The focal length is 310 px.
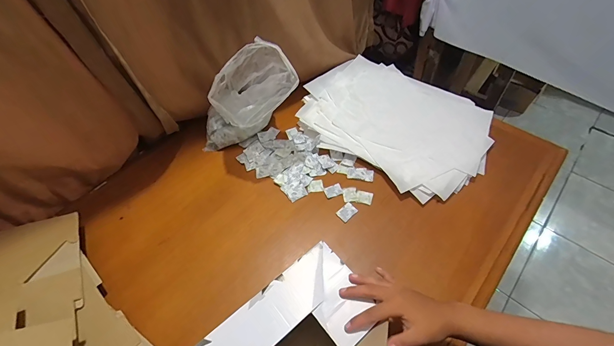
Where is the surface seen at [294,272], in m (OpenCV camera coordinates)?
(-0.020, 0.156, 0.486)

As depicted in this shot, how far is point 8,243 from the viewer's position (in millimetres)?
577

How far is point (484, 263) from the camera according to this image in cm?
57.8

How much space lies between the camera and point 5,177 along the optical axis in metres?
0.56

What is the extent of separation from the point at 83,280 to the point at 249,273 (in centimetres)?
28.6

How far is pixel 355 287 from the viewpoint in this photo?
1.482 feet

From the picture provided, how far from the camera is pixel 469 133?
2.323 ft

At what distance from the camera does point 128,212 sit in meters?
0.68

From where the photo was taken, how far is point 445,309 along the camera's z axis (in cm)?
42.0

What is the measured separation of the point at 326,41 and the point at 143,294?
696 millimetres

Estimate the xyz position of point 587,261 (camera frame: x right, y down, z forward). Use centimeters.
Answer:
(113.4, 35.8, 126.0)

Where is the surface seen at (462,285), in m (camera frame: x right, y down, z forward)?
(0.279, 0.202, 0.559)

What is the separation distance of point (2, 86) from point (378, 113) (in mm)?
701

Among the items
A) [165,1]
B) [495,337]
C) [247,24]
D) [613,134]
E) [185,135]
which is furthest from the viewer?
[613,134]

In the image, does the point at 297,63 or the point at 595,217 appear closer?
the point at 297,63

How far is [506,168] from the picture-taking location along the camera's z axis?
0.69 meters

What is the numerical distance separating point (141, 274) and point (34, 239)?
0.703 feet

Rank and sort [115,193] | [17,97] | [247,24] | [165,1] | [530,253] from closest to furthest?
1. [17,97]
2. [165,1]
3. [247,24]
4. [115,193]
5. [530,253]

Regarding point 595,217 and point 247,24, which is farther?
point 595,217

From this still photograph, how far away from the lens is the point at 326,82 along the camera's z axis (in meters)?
0.83

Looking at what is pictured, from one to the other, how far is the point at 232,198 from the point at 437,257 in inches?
17.14

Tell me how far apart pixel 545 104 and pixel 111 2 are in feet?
6.43

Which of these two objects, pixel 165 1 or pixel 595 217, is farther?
pixel 595 217
